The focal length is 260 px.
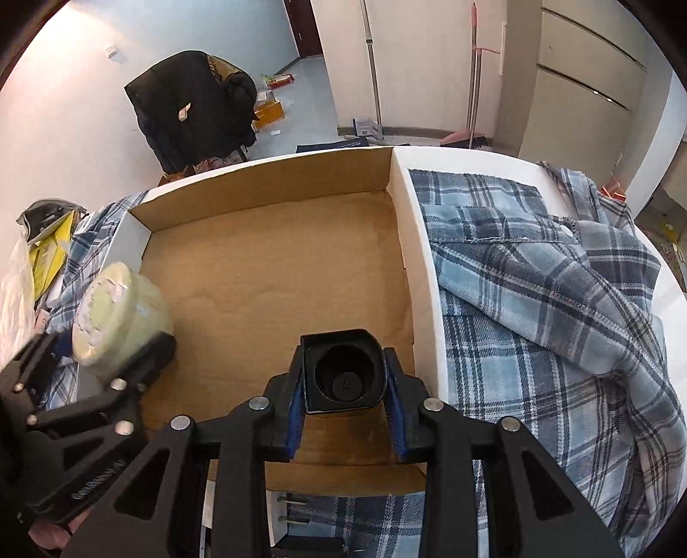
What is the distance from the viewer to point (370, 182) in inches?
6.86

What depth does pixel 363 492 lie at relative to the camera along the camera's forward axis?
0.08 metres

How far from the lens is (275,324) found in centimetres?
15.3

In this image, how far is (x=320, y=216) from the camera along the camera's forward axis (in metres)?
0.18

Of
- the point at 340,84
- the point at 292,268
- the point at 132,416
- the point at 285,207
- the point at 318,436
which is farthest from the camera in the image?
the point at 340,84

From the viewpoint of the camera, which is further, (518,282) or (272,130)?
(272,130)

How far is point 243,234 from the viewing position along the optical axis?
0.19m

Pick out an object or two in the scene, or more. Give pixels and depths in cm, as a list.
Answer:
- black coat (193, 107): 87.7 cm
- black square cup (341, 371): 10.8 cm
- white round table (515, 165): 19.5 cm
- box (275, 266): 17.0 cm

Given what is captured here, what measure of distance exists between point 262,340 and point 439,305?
0.335 feet

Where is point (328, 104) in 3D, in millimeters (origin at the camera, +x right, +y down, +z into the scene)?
(-113, -1464, 1763)

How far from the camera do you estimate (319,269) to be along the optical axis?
164 mm

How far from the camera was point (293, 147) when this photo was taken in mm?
1500

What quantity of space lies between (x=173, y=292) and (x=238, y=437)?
158 mm

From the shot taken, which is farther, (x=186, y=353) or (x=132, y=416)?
(x=186, y=353)

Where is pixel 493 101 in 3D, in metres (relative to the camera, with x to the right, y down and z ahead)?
(0.802, -0.979, 0.965)

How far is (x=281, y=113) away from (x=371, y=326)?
2.18 m

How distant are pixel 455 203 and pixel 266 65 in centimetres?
346.1

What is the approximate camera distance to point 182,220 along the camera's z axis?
19.7 centimetres
